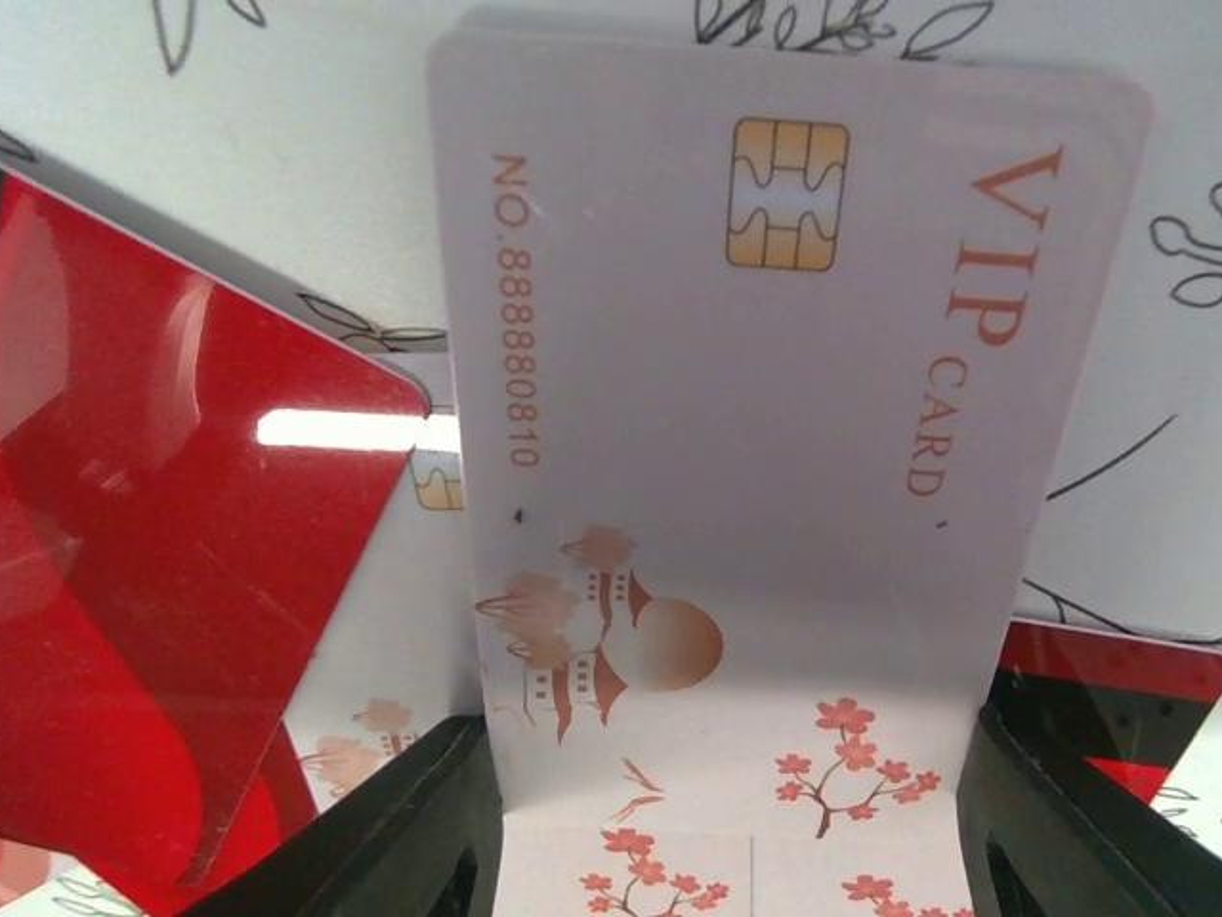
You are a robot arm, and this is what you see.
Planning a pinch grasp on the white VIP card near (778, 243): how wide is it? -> 5.4 cm
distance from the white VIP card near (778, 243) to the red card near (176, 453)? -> 6.0 cm
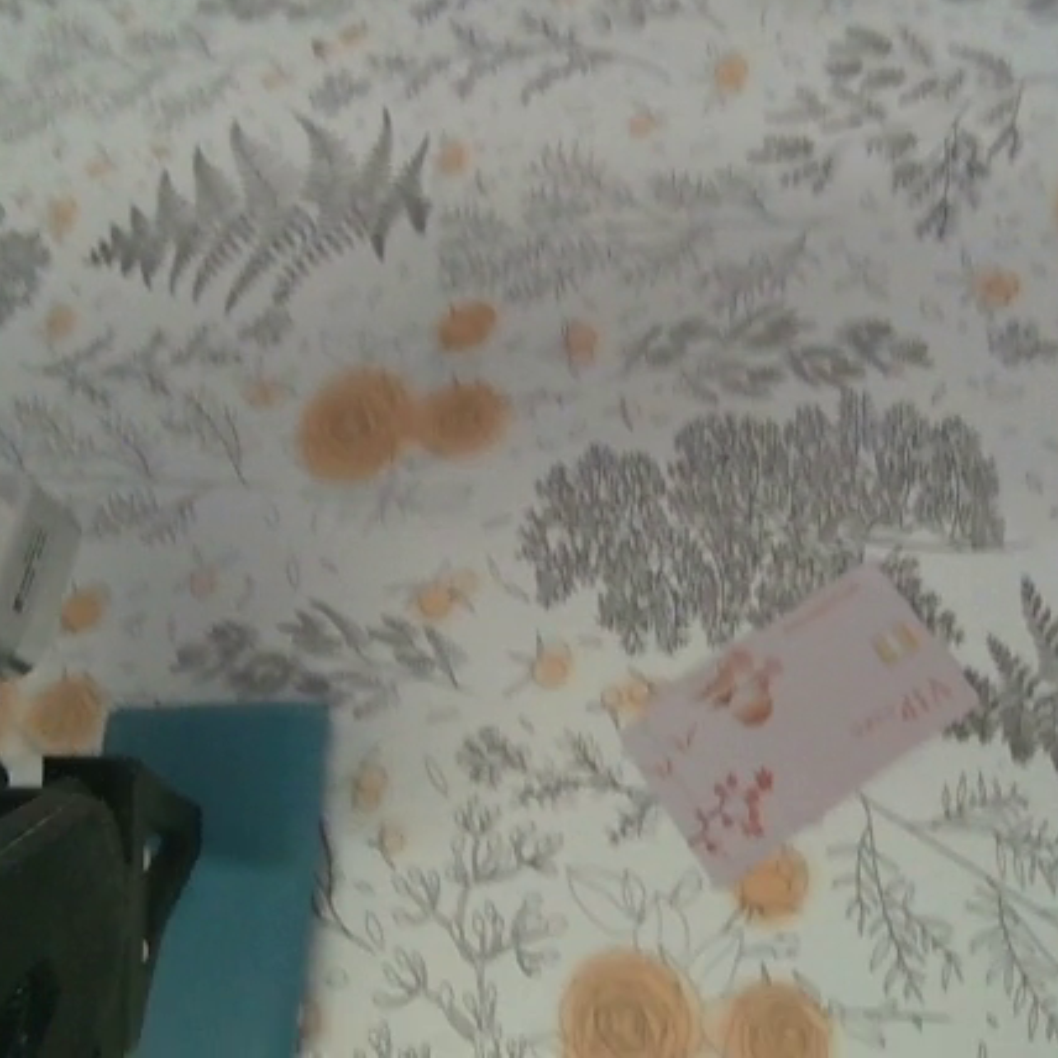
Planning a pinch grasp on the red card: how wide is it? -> 5.3 cm
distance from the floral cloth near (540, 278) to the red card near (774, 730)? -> 18.8 cm
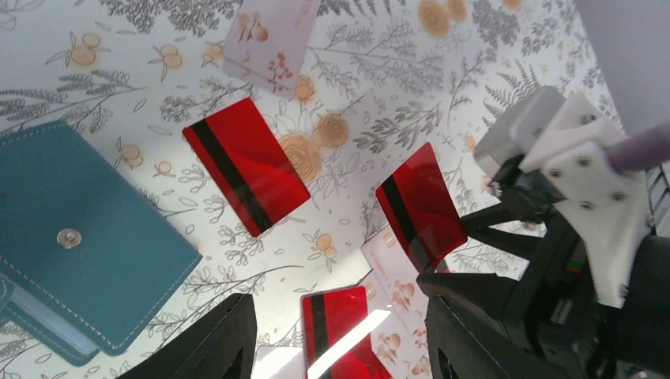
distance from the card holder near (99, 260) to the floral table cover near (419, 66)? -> 29.5 cm
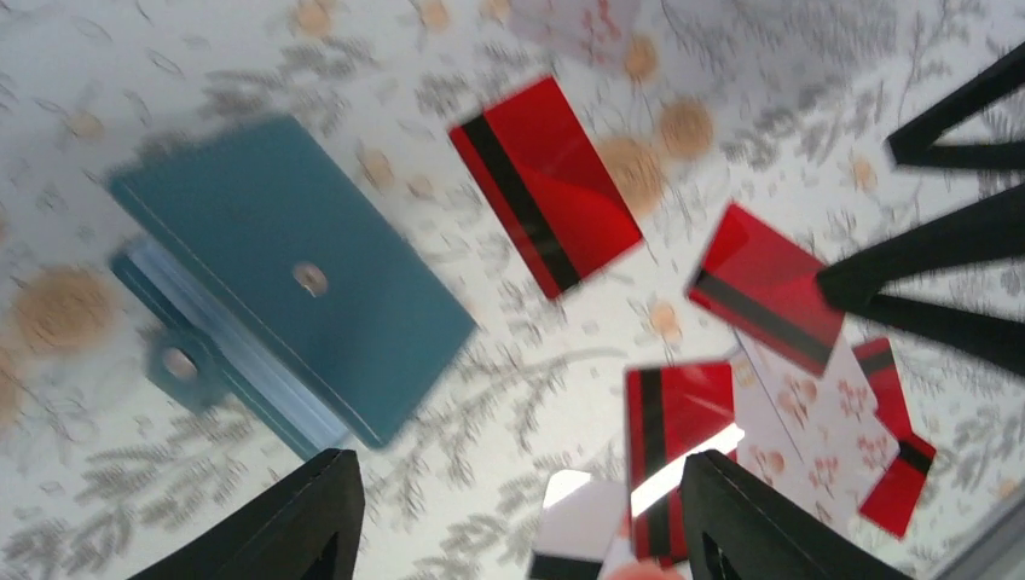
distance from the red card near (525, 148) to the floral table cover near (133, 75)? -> 14.7 cm
